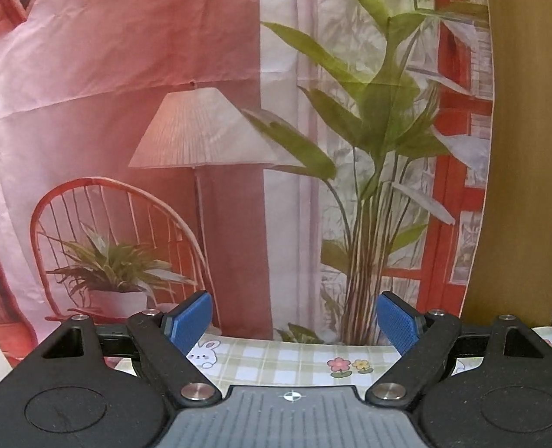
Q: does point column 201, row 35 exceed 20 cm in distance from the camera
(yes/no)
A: Yes
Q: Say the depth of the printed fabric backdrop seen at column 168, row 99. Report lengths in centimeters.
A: 42.8 cm
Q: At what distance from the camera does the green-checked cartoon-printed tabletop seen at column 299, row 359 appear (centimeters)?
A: 53.9 cm
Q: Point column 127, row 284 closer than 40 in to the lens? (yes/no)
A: Yes
